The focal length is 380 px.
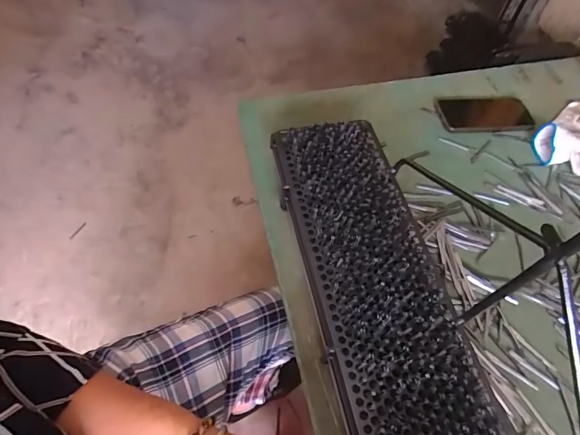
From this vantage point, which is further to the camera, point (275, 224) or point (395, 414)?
point (275, 224)

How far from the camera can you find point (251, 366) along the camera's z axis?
0.540 metres

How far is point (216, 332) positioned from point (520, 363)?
384 millimetres

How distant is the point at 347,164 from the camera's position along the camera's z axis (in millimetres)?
504

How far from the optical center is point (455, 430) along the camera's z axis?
345mm

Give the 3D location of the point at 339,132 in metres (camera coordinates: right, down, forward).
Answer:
(0.068, -0.118, 0.531)

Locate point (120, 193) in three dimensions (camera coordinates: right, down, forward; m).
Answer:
(-0.563, -0.080, 1.276)

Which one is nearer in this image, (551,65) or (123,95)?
(551,65)

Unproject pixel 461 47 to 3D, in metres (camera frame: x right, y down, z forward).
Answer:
(0.756, -0.749, 1.688)

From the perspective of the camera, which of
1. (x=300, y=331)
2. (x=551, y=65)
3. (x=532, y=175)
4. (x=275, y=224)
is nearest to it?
(x=300, y=331)

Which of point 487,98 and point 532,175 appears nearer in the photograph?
point 532,175

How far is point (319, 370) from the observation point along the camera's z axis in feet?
1.440

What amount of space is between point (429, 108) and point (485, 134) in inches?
4.12

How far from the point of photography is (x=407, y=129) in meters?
0.661

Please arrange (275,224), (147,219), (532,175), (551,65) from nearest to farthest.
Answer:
(275,224), (532,175), (551,65), (147,219)

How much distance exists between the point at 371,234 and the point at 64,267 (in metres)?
1.069

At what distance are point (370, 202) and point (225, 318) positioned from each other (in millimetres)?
263

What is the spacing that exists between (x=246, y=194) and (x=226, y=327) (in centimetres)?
80.3

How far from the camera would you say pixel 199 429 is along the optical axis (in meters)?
0.288

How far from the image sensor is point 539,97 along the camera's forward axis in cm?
72.1

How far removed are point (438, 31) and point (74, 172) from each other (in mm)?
1603

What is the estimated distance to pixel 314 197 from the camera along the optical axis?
1.584 ft

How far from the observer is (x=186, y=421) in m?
0.293
